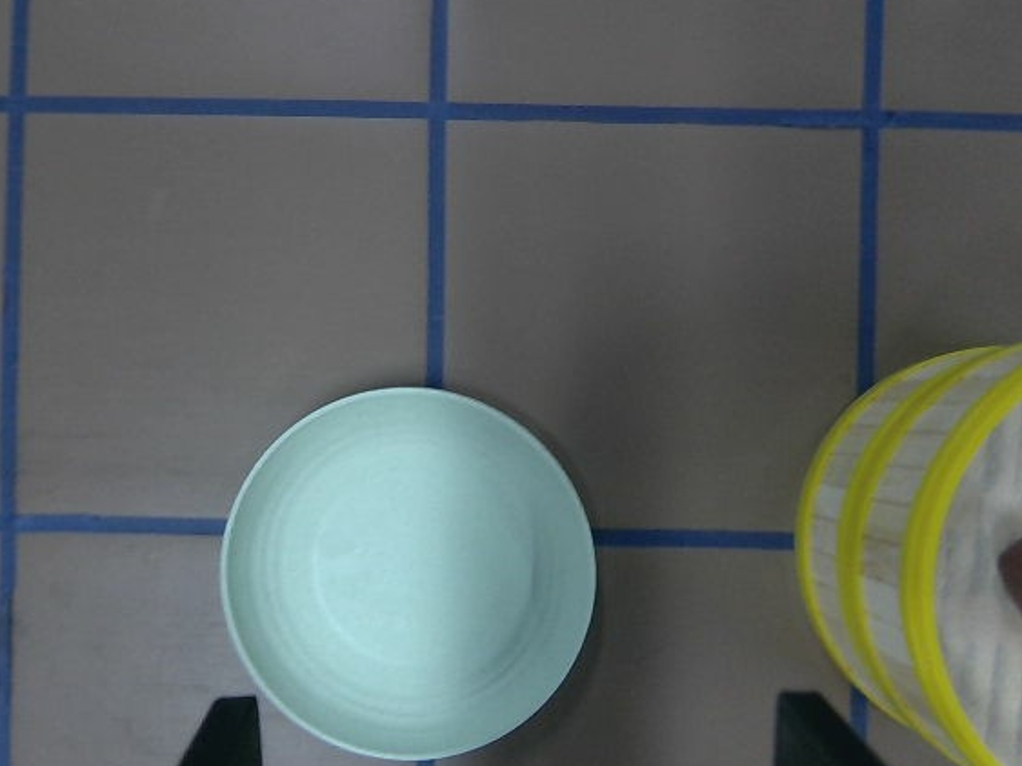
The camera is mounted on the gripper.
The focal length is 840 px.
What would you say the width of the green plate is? 21.2 cm
